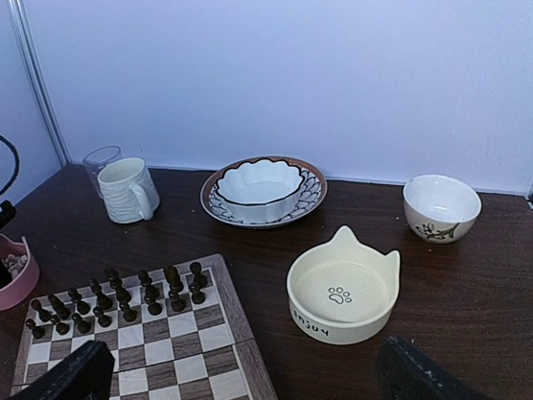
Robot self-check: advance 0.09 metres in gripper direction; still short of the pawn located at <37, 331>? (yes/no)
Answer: yes
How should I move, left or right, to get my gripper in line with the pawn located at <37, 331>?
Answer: left
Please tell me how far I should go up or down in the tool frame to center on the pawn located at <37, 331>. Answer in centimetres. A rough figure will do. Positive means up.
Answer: -20
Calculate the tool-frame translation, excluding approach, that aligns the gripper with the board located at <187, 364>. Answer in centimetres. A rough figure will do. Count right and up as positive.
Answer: (-5, -19)
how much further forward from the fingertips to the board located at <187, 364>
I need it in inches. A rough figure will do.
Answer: 5
